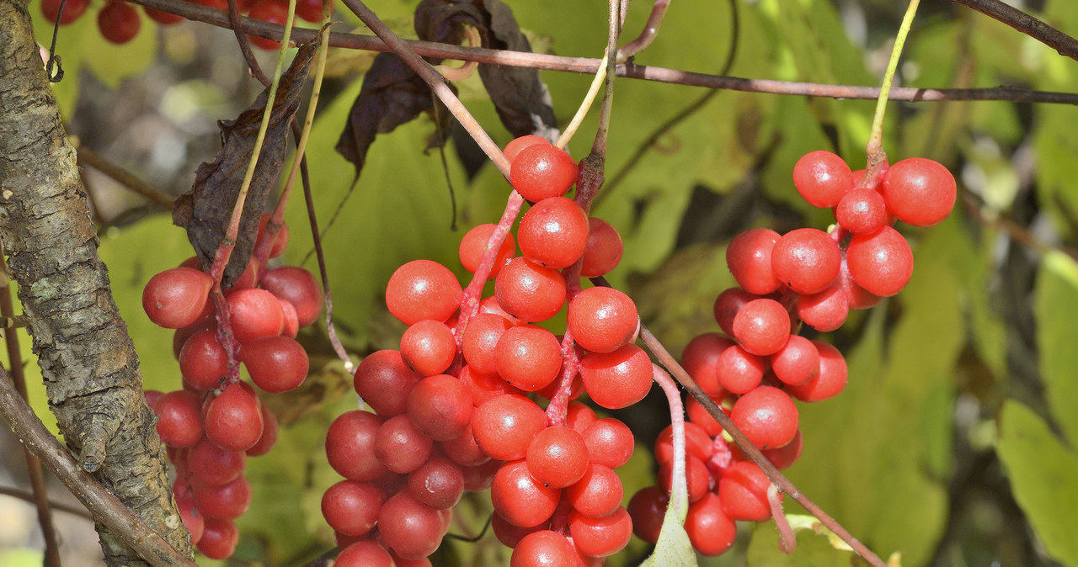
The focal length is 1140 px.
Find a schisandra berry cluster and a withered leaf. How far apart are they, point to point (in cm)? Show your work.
Schisandra berry cluster: pixel (774, 339), depth ≈ 12.3 cm
Withered leaf: pixel (233, 170), depth ≈ 11.5 cm
Difference in the image plane ≈ 5.9 cm
Depth difference = 12.3 - 11.5 = 0.8 cm
Straight-line distance = √(difference in the image plane² + depth difference²) = √(5.9² + 0.8²) = 6.0 cm
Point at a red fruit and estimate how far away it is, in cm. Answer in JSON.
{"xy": [919, 191], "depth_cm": 11.9}
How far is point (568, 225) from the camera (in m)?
0.102
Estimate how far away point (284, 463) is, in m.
0.171
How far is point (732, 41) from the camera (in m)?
0.178
